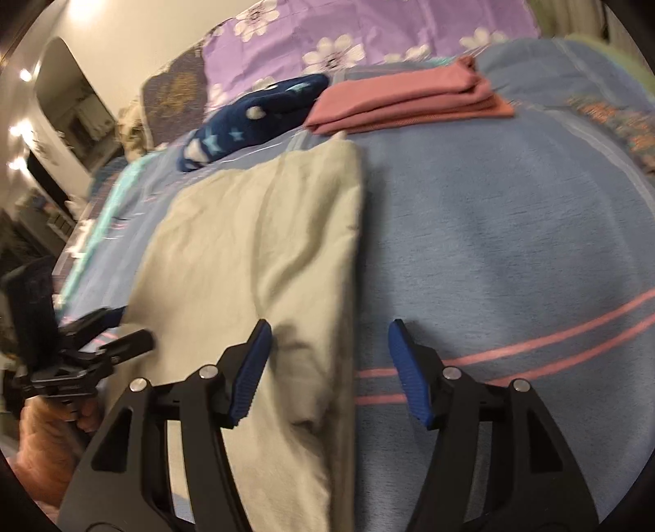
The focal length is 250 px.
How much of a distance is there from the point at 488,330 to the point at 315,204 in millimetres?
126

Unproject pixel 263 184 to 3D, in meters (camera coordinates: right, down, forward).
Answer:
(-0.059, -0.068, 0.216)

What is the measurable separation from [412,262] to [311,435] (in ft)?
0.328

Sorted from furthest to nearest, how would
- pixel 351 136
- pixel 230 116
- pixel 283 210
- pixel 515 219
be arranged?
pixel 230 116 > pixel 351 136 > pixel 283 210 > pixel 515 219

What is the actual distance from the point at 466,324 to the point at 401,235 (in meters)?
0.064

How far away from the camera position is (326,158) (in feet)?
0.608

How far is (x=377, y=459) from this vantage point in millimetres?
84

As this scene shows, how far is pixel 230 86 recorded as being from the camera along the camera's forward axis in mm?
830

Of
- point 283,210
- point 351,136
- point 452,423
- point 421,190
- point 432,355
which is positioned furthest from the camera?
point 351,136

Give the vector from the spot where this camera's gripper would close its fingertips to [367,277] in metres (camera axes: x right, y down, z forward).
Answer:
(0.020, -0.026, 0.007)

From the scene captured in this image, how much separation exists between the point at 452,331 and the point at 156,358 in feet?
0.682

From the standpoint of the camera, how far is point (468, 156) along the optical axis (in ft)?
0.505

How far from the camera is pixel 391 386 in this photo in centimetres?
10.1

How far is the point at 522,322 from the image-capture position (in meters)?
0.088

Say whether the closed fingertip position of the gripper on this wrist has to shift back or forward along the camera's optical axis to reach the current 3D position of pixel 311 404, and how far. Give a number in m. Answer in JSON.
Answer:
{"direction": "back", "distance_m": 0.035}

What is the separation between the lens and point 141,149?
106.5cm

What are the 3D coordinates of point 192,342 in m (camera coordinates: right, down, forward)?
(-0.095, 0.059, 0.151)

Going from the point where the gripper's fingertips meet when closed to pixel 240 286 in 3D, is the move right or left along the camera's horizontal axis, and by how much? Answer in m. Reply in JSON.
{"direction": "left", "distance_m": 0.061}

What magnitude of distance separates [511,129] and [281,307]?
0.758 feet

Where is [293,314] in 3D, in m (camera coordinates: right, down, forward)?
(-0.018, 0.029, 0.130)

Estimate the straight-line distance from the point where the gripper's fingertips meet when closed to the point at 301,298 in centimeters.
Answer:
2.2

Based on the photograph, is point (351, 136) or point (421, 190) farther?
point (351, 136)

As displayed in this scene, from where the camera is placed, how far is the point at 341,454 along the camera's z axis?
0.085m

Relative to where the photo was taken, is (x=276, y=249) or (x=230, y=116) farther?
(x=230, y=116)

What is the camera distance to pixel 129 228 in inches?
16.88

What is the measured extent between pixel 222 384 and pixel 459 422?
73 mm
